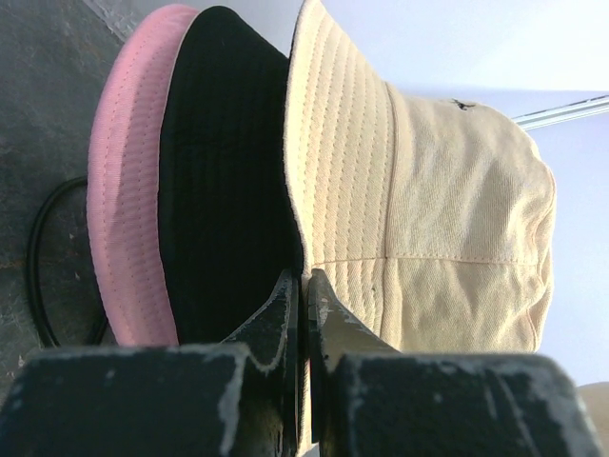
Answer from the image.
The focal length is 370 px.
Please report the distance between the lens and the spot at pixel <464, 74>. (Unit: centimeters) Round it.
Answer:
~61 centimeters
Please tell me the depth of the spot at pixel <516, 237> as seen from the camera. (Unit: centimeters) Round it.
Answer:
~22 centimeters
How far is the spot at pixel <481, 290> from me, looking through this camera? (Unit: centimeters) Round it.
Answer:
~22 centimeters
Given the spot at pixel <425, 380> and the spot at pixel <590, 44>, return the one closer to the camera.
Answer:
the spot at pixel <425, 380>
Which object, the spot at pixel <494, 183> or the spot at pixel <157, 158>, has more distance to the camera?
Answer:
the spot at pixel <494, 183>
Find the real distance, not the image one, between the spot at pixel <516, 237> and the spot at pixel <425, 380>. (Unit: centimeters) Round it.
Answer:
~22 centimeters
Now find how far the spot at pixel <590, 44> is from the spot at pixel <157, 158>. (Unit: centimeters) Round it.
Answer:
~75 centimeters
